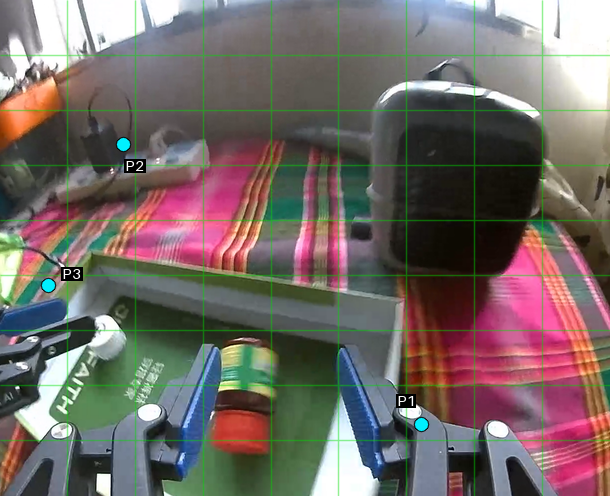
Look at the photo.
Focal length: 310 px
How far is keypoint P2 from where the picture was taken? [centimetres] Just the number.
50.0
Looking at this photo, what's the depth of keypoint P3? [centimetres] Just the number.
23.8
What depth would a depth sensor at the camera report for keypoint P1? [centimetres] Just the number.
7.0
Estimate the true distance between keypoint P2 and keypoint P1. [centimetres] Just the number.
62.9
